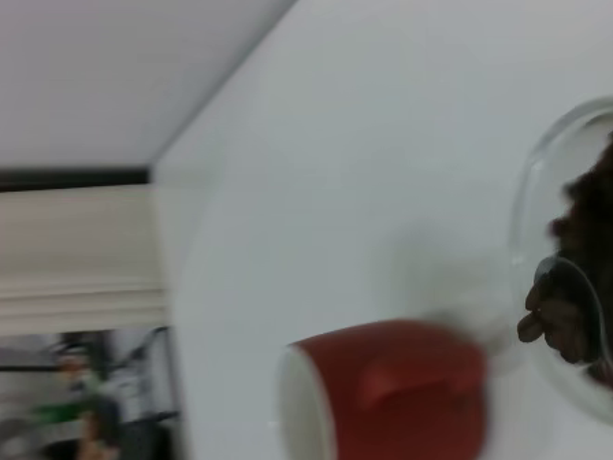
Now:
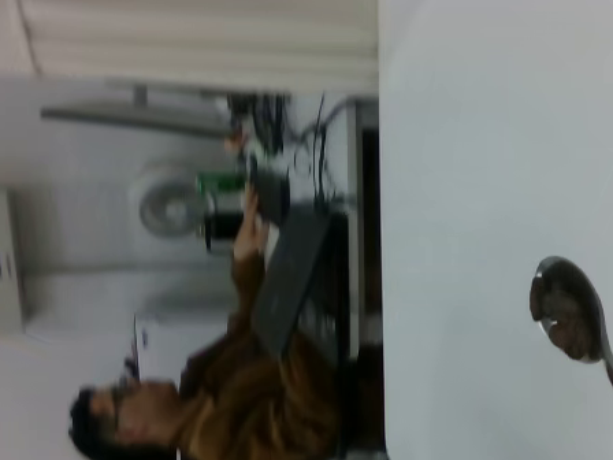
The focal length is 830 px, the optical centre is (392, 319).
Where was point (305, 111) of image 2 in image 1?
[127, 338]
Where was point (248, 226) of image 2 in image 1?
[87, 453]
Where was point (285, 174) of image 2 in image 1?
[112, 397]
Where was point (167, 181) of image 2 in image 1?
[1, 419]
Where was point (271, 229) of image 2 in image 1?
[110, 451]
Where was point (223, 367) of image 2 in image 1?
out of view
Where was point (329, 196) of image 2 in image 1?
[154, 412]
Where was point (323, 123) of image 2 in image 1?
[142, 348]
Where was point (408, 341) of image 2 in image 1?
out of view
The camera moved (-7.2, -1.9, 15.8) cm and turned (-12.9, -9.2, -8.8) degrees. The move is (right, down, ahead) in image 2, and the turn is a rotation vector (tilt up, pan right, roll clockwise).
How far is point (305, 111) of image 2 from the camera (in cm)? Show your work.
Match in image 1: (127, 338)
Lens distortion: small
Corrected for the turn = (127, 338) rotated by (12.9, 9.2, 8.8) degrees = (278, 121)
Disparity in x = 278 - 305 = -27 px
Pixels from centre = 278 - 392 = -114 px
Depth = (focal length × move right - pixels from centre × move ahead) / disparity = (830 × (-7.2) - (-114) × 15.8) / (-27) = (-5976 - (-1801.2)) / (-27) = -4174.8 / (-27) = 154.6 cm
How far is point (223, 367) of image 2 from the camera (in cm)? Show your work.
Match in image 1: out of view, so can't triangulate
Depth by eye ≈ 205.8 cm
